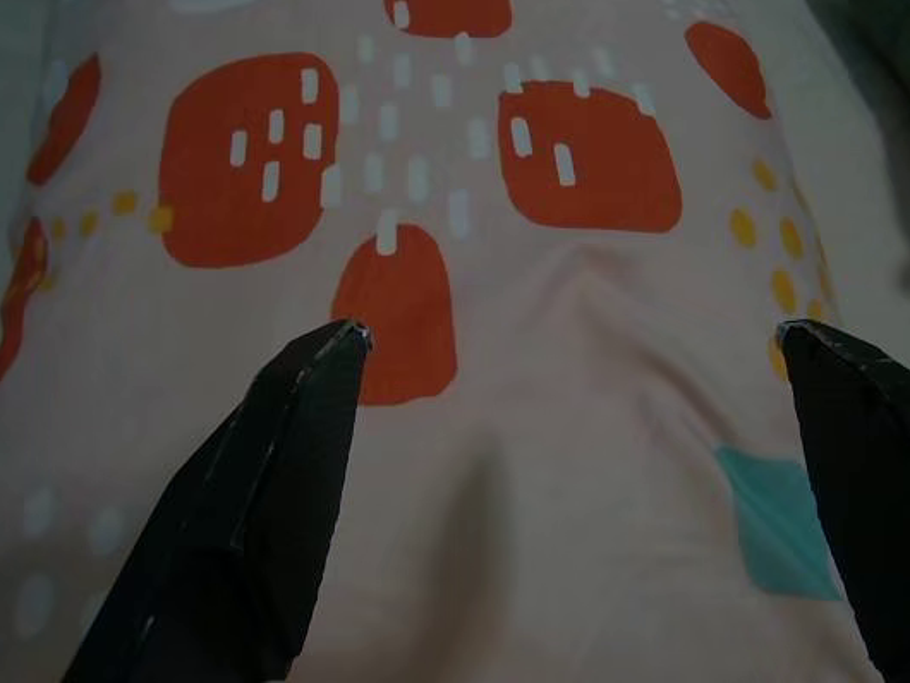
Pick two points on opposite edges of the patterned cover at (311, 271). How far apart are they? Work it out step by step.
Real span ≈ 31.5 cm
Endpoints: (11, 271), (826, 271)
Apparent span = 826 − 11 = 815 px
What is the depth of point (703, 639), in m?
0.210
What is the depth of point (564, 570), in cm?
20.2
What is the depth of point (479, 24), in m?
0.279
